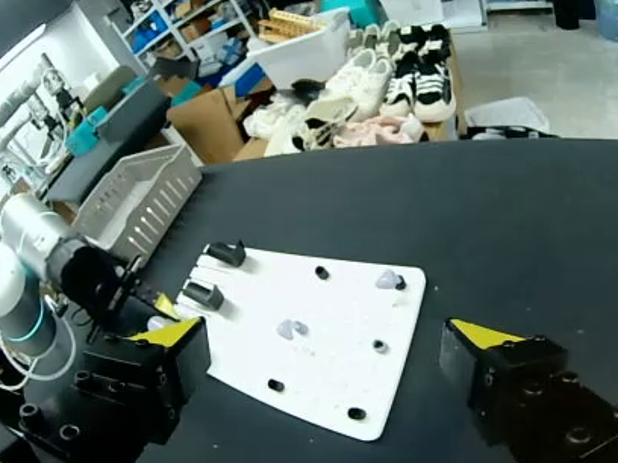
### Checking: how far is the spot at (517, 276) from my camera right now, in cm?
23.4 centimeters

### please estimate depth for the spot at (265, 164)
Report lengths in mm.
521 millimeters

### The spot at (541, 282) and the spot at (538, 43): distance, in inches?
95.9 inches

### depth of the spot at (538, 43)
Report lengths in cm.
157.2 centimeters

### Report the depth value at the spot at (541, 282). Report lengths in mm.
219 millimeters

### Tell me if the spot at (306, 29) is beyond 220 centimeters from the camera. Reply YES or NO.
NO

